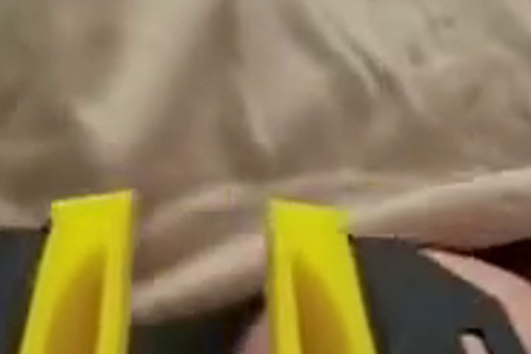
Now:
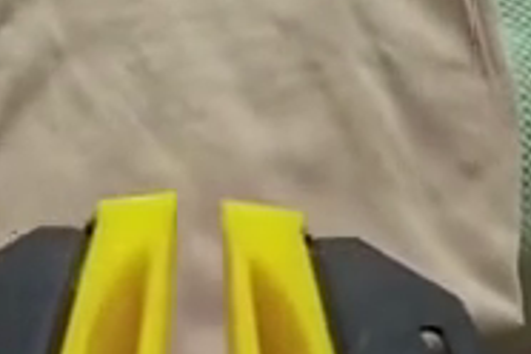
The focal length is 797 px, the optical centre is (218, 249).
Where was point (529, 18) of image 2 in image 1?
out of view
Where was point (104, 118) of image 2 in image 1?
[329, 23]
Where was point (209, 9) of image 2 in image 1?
out of view
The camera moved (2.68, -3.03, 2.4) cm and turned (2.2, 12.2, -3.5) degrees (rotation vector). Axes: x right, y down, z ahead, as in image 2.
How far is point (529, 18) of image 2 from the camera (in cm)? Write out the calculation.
Match in image 1: out of view, so can't triangulate
Estimated depth ≈ 44.7 cm
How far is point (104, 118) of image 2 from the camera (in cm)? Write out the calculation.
Match in image 1: (329, 23)
Lens distortion: too large to triangulate
Estimated depth ≈ 30.9 cm
